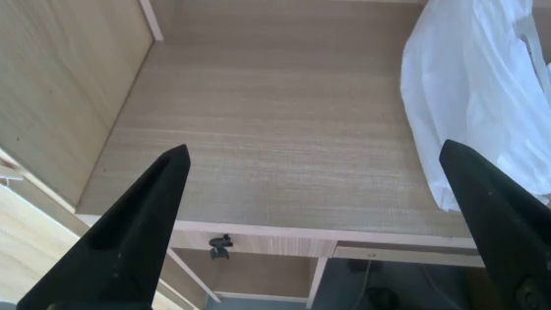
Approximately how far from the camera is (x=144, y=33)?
1.705 ft

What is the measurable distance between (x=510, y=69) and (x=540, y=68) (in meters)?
0.027

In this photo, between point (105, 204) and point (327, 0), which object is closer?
point (105, 204)

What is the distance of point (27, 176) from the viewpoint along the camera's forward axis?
312 millimetres

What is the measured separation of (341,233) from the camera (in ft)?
1.168

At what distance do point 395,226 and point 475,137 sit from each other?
0.125 metres

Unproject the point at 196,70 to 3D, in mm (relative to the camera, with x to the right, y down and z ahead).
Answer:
(-121, -129, 508)

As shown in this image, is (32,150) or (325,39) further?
(325,39)

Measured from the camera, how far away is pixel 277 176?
39.5cm

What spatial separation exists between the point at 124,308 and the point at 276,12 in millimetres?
609

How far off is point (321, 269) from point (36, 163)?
460mm

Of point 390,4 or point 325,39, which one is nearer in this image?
point 325,39

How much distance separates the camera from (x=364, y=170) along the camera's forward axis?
1.309 ft

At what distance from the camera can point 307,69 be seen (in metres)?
0.509

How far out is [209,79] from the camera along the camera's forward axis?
497 mm

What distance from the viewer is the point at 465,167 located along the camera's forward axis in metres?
0.105

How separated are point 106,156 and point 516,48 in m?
0.462

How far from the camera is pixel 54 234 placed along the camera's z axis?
1.291 feet

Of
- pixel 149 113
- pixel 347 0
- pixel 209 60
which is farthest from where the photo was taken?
pixel 347 0

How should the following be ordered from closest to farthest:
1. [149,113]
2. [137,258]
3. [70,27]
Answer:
1. [137,258]
2. [70,27]
3. [149,113]

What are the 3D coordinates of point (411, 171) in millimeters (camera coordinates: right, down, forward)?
(168, 21, 397)

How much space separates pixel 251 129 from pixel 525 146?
0.300 metres

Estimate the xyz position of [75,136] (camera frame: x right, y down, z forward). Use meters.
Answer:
(-0.226, -0.021, 0.373)
